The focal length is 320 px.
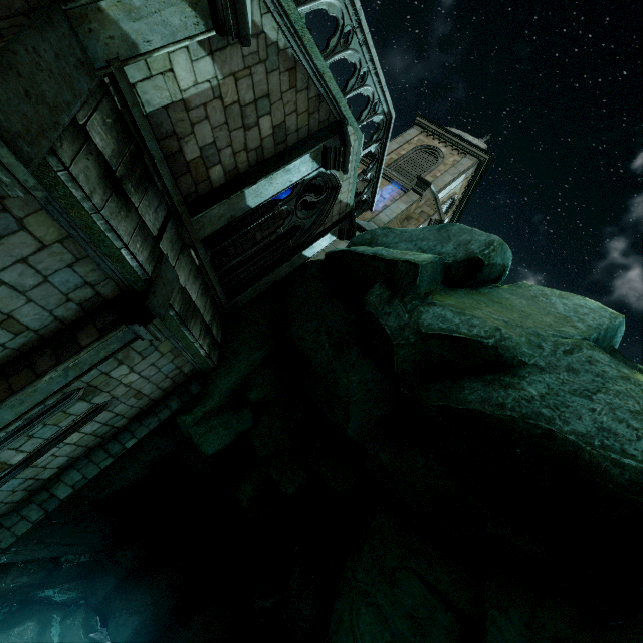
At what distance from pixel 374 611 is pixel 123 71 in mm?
10864

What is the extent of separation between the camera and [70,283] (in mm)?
4652

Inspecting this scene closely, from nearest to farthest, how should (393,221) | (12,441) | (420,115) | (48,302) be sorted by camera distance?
1. (48,302)
2. (12,441)
3. (393,221)
4. (420,115)

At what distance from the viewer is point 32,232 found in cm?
388

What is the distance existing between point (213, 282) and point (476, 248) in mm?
5971

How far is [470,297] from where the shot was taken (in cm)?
657

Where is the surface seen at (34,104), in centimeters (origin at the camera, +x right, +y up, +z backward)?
(-273, 206, -305)

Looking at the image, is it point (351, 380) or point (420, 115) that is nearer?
point (351, 380)

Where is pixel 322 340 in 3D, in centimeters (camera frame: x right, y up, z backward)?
(1, -45, -783)

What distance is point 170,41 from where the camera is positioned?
4.09 meters

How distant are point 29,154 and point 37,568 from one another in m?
16.3

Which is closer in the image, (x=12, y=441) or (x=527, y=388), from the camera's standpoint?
(x=527, y=388)

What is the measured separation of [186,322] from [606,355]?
24.8 ft

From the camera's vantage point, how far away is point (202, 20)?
419cm

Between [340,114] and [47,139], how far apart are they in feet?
20.2

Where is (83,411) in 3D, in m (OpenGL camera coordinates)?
(-4.95, -1.87, -6.69)

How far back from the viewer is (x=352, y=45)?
6.56 metres

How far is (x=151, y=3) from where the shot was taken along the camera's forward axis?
3.73m

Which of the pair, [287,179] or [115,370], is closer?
[115,370]

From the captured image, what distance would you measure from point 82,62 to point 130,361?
501cm

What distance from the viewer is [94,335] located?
5000 mm

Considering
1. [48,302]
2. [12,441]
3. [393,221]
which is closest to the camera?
[48,302]

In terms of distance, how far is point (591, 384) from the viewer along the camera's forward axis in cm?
468
